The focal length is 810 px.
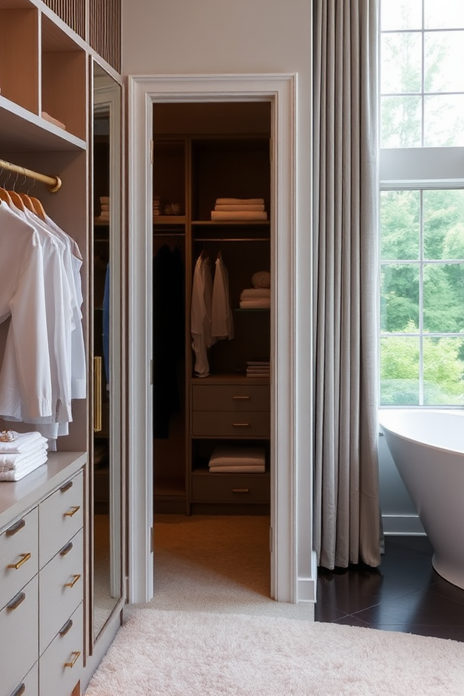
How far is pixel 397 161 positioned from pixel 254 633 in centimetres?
253

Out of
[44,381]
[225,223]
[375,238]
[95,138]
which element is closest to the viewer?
[44,381]

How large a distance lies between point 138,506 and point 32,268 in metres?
1.50

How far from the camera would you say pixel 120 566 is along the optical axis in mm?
3474

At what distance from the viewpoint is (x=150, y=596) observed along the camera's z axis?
3708 millimetres

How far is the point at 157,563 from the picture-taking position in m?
4.15

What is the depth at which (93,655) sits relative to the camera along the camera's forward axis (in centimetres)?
299

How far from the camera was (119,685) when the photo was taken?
115 inches

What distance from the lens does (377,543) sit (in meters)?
4.06

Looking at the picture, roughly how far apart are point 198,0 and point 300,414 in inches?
74.7

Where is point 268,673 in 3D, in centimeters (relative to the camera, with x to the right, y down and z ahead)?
(13, 117, 300)

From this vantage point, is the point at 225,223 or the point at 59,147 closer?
the point at 59,147

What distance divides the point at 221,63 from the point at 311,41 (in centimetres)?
42

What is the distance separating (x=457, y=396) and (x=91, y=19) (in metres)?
2.75

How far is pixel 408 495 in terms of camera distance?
4.35 metres

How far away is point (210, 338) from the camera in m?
5.14

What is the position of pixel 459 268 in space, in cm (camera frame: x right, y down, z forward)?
(124, -44, 443)

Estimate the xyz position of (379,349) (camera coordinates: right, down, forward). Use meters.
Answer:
(0.77, 0.01, 4.28)

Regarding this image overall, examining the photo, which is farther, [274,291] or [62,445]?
[274,291]

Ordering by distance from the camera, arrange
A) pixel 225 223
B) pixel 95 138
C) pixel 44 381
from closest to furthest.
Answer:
pixel 44 381 → pixel 95 138 → pixel 225 223

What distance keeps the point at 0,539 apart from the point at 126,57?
2304 millimetres

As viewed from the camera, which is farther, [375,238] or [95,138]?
[375,238]

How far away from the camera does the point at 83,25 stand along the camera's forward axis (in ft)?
9.54
